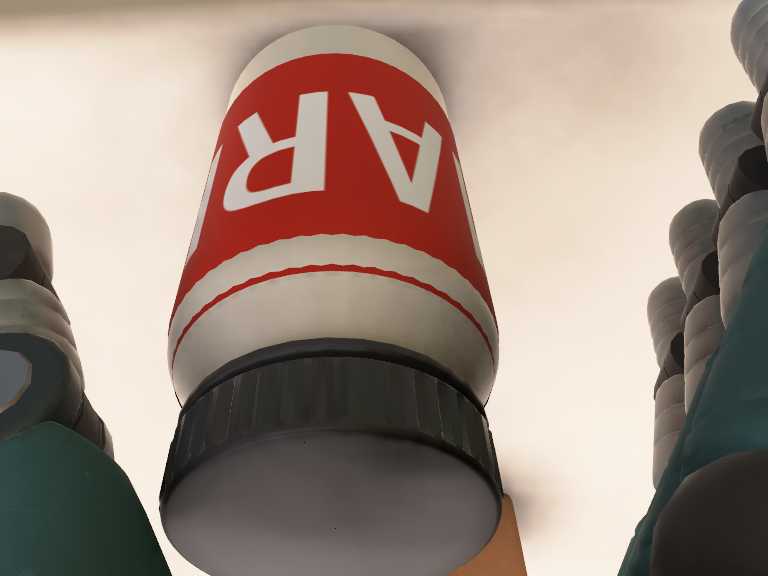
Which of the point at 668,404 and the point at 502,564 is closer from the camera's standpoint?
the point at 668,404

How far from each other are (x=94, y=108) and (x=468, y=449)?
0.476 ft

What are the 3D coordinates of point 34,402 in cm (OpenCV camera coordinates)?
(-4.8, 1.6, 9.3)

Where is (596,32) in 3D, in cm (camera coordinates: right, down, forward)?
(5.5, -6.6, 17.5)

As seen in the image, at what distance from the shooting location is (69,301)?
9.06 inches

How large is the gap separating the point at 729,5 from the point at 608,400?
0.16m

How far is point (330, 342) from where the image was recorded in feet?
0.31

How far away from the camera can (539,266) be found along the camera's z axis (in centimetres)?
22.9

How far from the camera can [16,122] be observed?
185 mm

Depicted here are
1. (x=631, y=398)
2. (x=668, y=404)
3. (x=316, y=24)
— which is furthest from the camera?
(x=631, y=398)

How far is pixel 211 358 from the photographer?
0.11m

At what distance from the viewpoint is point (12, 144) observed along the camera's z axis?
18.9cm

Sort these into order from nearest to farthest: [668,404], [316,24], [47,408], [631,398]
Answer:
1. [47,408]
2. [668,404]
3. [316,24]
4. [631,398]

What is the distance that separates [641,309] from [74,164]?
0.632 feet

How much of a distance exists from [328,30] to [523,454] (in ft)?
0.69

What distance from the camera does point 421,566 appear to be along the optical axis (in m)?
0.11

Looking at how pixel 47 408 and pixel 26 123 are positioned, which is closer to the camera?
pixel 47 408

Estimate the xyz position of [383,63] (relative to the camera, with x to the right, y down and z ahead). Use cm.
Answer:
(0.0, -5.1, 15.5)

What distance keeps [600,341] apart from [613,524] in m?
0.14

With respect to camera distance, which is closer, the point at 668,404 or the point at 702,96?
the point at 668,404

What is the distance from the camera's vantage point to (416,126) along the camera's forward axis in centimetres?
14.0

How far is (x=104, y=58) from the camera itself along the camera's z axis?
0.17m

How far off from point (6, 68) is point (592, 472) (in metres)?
0.28
